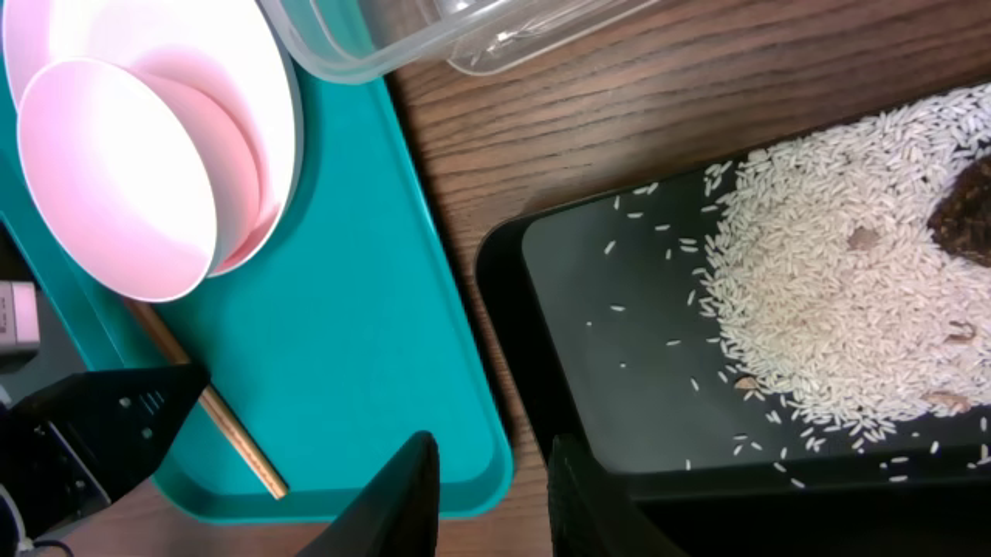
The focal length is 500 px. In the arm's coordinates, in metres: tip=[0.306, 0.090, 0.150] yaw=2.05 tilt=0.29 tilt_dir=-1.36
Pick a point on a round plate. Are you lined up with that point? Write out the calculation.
Round plate: at (202, 44)
Going straight down, the gripper lands at: (584, 241)
Gap right in the image ≈ -0.199 m
Gap up in the image ≈ 0.089 m
Image right, in the arm's axes = (cos(yaw), sin(yaw)) = (cos(2.05), sin(2.05)) = (-0.461, 0.887)
Image up, in the arm's axes = (-sin(yaw), cos(yaw)) = (-0.887, -0.461)
Move = gap right * image right + gap up * image up = -0.199 * (-0.461, 0.887) + 0.089 * (-0.887, -0.461) = (0.013, -0.218) m
New position = tip + move = (0.306, 0.090) + (0.013, -0.218) = (0.319, -0.128) m
Length of the move = sqrt(0.013^2 + (-0.218)^2) = 0.218 m
Lined up (within 0.02 m)? 0.218 >= 0.02, so no
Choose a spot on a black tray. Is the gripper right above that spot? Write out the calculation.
Black tray: at (600, 376)
Going straight down, the gripper lands at: (584, 241)
Gap right in the image ≈ 0.012 m
Gap up in the image ≈ -0.070 m
Image right, in the arm's axes = (cos(yaw), sin(yaw)) = (cos(2.05), sin(2.05)) = (-0.461, 0.887)
Image up, in the arm's axes = (-sin(yaw), cos(yaw)) = (-0.887, -0.461)
Move = gap right * image right + gap up * image up = 0.012 * (-0.461, 0.887) + (-0.070) * (-0.887, -0.461) = (0.057, 0.043) m
New position = tip + move = (0.306, 0.090) + (0.057, 0.043) = (0.363, 0.133) m
Length of the move = sqrt(0.057^2 + 0.043^2) = 0.071 m
Lined up (within 0.02 m)? 0.071 >= 0.02, so no
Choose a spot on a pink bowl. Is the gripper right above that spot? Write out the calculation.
Pink bowl: at (135, 153)
Going straight down, the gripper lands at: (584, 241)
Gap right in the image ≈ -0.260 m
Gap up in the image ≈ 0.033 m
Image right, in the arm's axes = (cos(yaw), sin(yaw)) = (cos(2.05), sin(2.05)) = (-0.461, 0.887)
Image up, in the arm's axes = (-sin(yaw), cos(yaw)) = (-0.887, -0.461)
Move = gap right * image right + gap up * image up = -0.260 * (-0.461, 0.887) + 0.033 * (-0.887, -0.461) = (0.091, -0.246) m
New position = tip + move = (0.306, 0.090) + (0.091, -0.246) = (0.397, -0.156) m
Length of the move = sqrt(0.091^2 + (-0.246)^2) = 0.262 m
Lined up (within 0.02 m)? 0.262 >= 0.02, so no
